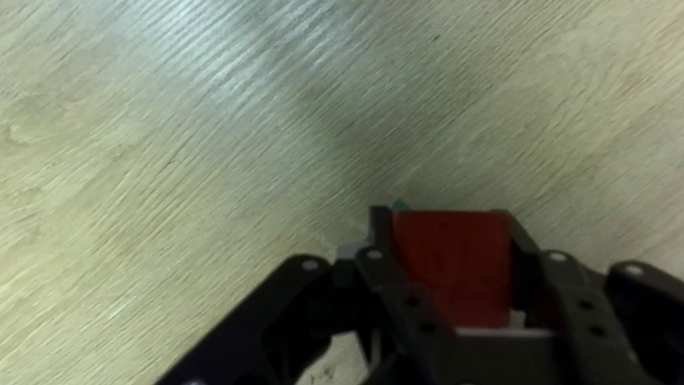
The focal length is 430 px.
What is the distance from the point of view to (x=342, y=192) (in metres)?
0.26

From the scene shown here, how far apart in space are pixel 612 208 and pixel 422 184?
0.389 ft

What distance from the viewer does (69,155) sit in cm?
24.9

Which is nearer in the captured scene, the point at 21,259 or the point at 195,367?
the point at 195,367

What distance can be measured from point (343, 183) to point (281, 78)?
0.07 m

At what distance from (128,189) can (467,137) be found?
7.81 inches

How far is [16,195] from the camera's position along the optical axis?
25.1 cm

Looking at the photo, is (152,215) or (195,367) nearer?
(195,367)

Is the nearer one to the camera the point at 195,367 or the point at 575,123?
the point at 195,367

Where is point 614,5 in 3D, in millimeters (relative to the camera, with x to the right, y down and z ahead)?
(158, -109, 248)

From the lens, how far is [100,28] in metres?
0.24

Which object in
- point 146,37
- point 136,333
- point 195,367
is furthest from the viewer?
point 136,333

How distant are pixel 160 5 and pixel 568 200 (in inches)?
10.27

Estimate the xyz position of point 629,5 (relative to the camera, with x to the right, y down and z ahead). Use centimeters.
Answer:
(16.7, -10.9, 24.8)

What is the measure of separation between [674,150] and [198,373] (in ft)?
0.97

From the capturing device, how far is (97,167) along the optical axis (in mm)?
250

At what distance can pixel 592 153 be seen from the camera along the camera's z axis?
0.26 metres

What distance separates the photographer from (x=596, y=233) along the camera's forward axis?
0.26 metres

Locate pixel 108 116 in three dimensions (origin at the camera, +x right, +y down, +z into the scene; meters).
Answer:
(-0.131, -0.043, 0.247)

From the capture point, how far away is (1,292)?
0.26 metres

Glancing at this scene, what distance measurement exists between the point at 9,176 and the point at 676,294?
0.31 metres

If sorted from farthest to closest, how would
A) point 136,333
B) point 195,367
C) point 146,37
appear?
point 136,333 → point 146,37 → point 195,367

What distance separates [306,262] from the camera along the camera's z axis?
0.12 meters
